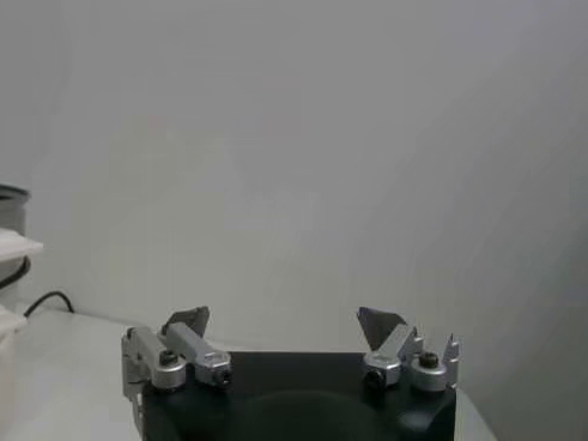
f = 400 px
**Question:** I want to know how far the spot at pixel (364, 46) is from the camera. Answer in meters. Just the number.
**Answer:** 0.560

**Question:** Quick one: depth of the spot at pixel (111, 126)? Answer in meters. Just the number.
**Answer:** 0.622

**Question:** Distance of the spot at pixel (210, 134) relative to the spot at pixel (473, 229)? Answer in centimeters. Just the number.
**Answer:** 41.3

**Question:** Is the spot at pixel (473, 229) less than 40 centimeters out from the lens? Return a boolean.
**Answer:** False

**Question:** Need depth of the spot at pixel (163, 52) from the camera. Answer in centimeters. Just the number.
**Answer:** 60.4

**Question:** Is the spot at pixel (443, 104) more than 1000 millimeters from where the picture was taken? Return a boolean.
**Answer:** False

